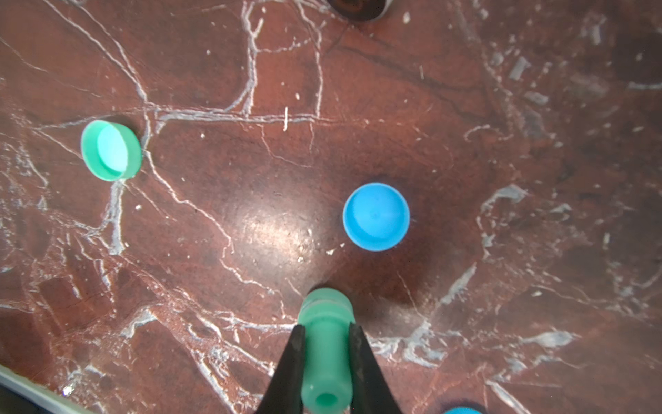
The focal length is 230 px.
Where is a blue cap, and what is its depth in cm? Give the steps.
Pixel: (375, 212)
Edge pixels: (346, 232), (406, 201)
Apparent size = √((406 - 346)² + (232 - 201)²) = 68 px
Real size ≈ 2.7 cm
Depth = focal length · real size / apparent size = 230 · 2.7 / 68 = 9.1 cm
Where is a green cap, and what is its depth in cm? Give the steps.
Pixel: (111, 150)
Edge pixels: (81, 150), (141, 150)
Apparent size = 141 - 81 = 60 px
Real size ≈ 3.0 cm
Depth = focal length · real size / apparent size = 230 · 3.0 / 60 = 11.5 cm
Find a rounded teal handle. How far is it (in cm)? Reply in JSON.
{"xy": [327, 312], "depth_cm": 9.3}
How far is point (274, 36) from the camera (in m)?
0.10
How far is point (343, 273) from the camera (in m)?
0.11
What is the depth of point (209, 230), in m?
0.12
